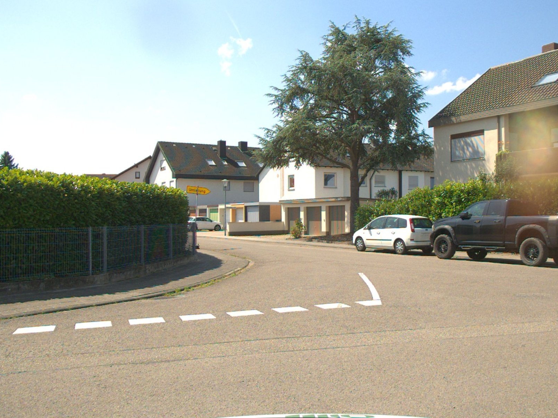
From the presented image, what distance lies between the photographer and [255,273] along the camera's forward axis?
15.7 metres

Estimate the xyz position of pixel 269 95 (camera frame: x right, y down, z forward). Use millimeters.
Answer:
(-599, -7111, 36957)

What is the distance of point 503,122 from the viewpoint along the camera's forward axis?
1159 inches

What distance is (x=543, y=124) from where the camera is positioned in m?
28.7

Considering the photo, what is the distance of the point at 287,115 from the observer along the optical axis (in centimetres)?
3807

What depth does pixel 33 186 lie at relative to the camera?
40.2 feet

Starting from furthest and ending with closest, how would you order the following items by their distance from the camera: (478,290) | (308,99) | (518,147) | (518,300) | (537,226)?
1. (308,99)
2. (518,147)
3. (537,226)
4. (478,290)
5. (518,300)

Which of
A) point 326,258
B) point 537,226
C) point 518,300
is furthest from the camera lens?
point 326,258

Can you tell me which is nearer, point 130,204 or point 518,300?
point 518,300

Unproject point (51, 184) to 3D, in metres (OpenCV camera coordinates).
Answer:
(-4.99, -0.51, 12.56)

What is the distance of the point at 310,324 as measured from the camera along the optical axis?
25.4 ft

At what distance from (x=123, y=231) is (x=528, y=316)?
401 inches

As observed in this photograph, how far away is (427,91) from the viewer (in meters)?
35.0

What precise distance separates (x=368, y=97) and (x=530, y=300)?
26722 mm

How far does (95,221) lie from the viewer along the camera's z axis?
13722 millimetres

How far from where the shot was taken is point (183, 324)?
802cm

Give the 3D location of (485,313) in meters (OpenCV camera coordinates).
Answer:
(3.05, 1.47, 8.20)

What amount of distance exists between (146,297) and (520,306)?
7314 millimetres

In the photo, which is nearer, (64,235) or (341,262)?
(64,235)

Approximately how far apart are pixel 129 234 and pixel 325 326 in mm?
8897

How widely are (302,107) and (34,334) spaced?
27.1 m

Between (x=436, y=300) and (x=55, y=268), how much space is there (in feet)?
27.3

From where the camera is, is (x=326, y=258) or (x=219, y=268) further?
(x=326, y=258)
